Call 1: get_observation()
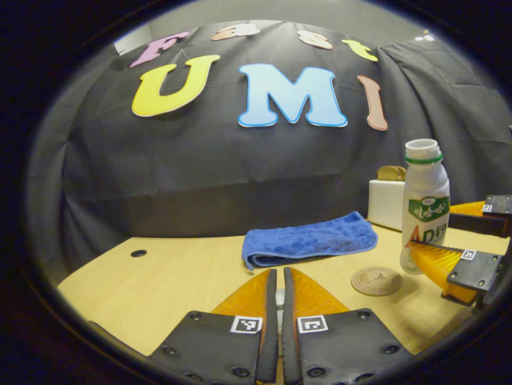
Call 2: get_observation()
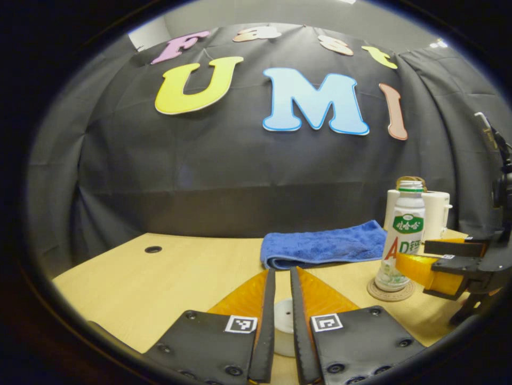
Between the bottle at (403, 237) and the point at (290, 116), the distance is 54.7 centimeters.
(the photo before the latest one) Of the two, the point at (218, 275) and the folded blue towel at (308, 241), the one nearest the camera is the point at (218, 275).
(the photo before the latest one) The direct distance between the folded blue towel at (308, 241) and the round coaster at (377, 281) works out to 20.9 centimeters.
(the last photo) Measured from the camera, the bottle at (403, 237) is 16.6 centimeters away.
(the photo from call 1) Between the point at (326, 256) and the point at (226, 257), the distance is 26.5 centimeters.
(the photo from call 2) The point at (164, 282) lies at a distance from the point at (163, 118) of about 62.3 centimeters.
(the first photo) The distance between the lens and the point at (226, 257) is 44.2 centimeters.
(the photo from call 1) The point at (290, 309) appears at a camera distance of 7.1 centimeters.
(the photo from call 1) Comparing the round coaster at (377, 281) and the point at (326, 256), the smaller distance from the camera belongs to the round coaster at (377, 281).
